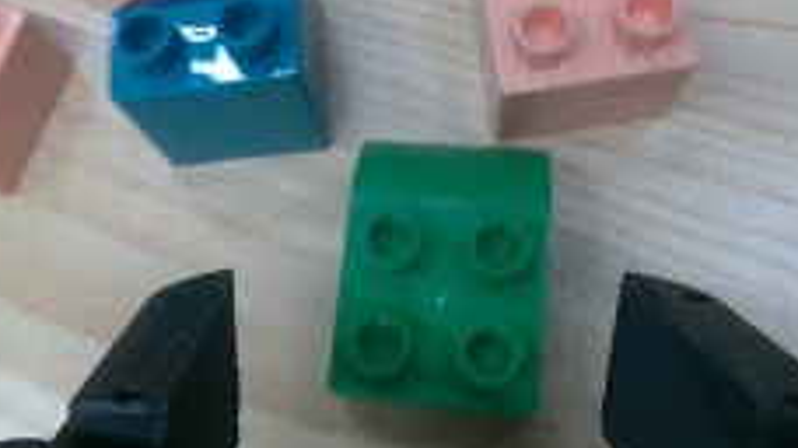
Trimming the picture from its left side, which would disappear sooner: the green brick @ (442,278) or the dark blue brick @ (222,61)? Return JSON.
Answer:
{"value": "the dark blue brick"}
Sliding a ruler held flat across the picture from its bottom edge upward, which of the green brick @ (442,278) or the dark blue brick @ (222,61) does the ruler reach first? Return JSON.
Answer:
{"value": "the green brick"}
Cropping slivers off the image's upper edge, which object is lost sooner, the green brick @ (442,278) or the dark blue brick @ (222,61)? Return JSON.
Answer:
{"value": "the dark blue brick"}
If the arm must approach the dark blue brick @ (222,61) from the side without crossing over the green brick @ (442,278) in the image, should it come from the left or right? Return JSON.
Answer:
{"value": "left"}
